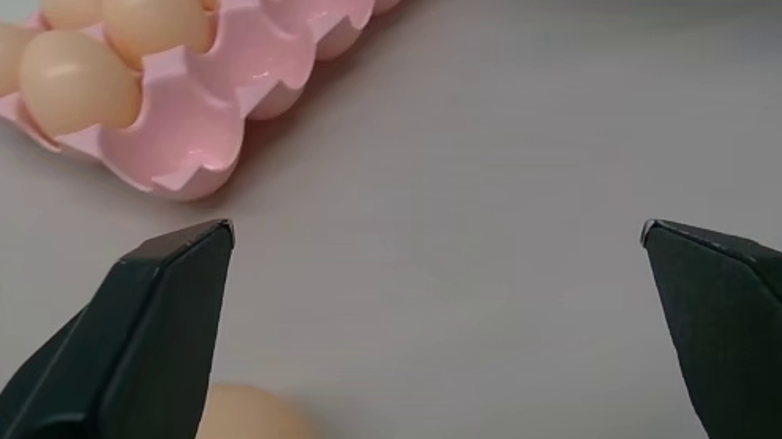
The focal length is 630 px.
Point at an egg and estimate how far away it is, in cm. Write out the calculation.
Pixel: (79, 86)
Edges: (21, 87), (134, 73)
Size in pixels = √((134 − 21)² + (87 − 73)²) = 114 px
Physical size ≈ 3.9 cm
Depth = focal length × physical size ÷ size in pixels = 630 × 3.9 ÷ 114 = 21.6 cm
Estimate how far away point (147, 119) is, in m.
0.23
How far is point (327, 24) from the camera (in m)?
0.25
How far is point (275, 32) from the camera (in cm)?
25.8
